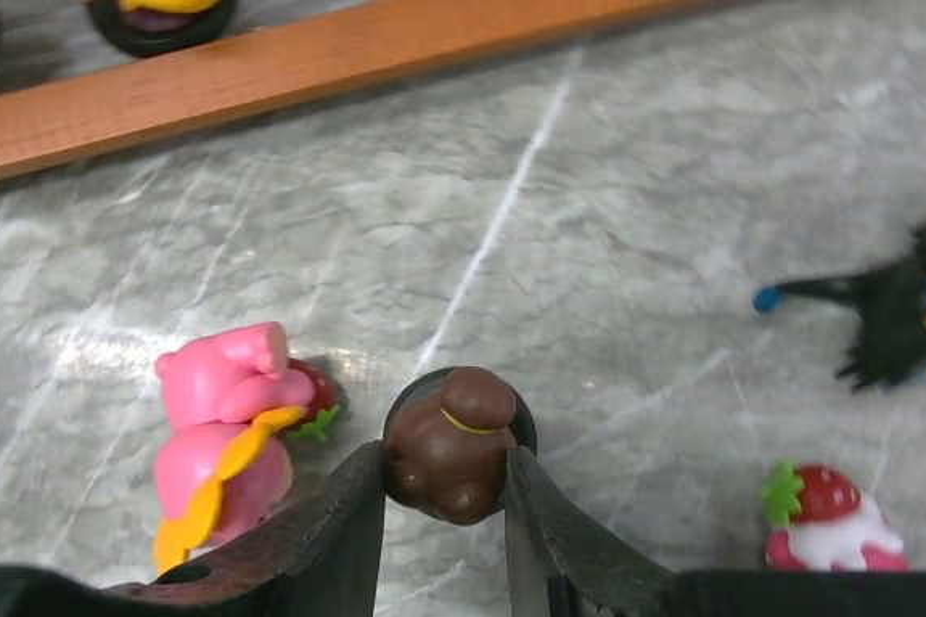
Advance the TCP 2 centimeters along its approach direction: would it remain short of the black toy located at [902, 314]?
yes
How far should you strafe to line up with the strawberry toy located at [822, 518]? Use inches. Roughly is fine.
right by 4
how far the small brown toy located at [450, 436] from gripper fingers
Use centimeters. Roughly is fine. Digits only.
1
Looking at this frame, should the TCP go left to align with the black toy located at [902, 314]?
no
